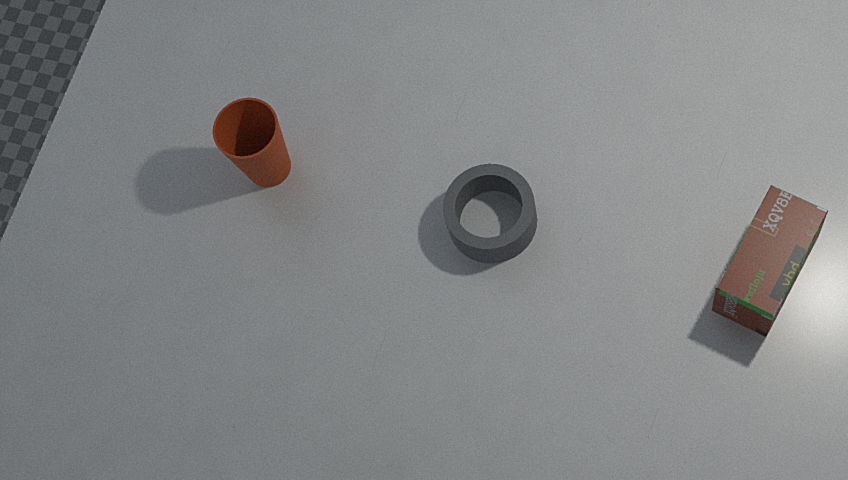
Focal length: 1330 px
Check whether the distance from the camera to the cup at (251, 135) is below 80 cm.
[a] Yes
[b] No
b
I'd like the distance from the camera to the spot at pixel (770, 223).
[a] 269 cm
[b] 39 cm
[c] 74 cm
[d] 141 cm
d
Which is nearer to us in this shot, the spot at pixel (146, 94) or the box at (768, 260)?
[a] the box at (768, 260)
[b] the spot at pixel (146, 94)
a
